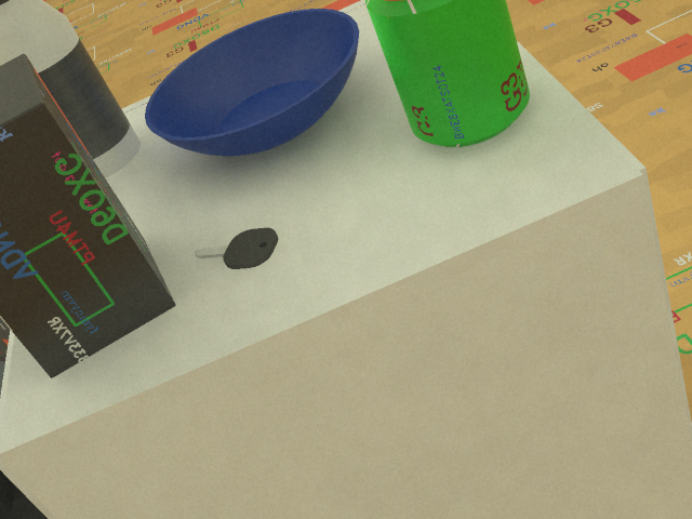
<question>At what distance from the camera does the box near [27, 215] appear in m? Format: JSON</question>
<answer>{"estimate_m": 0.377}</answer>
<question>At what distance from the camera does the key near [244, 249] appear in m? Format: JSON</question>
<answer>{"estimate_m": 0.439}</answer>
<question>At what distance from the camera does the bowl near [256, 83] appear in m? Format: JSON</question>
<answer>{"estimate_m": 0.565}</answer>
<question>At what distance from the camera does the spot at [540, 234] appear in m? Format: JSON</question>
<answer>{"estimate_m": 0.387}</answer>
